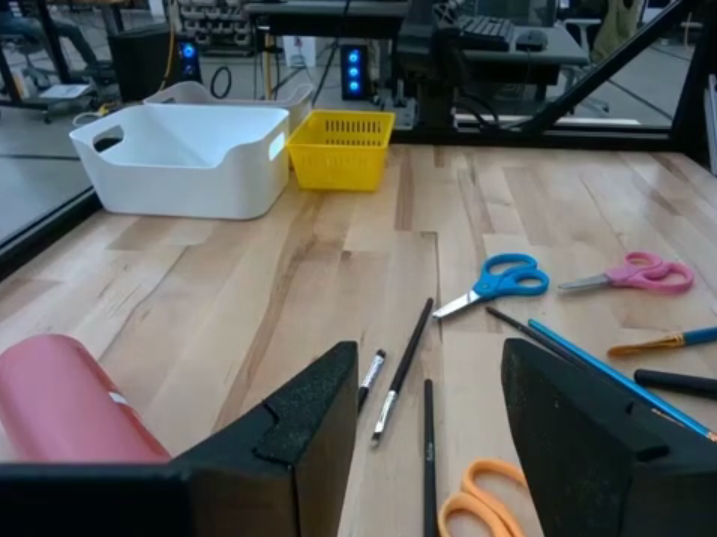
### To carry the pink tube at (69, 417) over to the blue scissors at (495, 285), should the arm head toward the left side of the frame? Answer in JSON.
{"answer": "no"}

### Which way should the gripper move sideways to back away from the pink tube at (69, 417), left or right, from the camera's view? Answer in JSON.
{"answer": "right"}

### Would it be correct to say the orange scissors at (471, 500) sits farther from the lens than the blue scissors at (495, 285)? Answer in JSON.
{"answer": "no"}

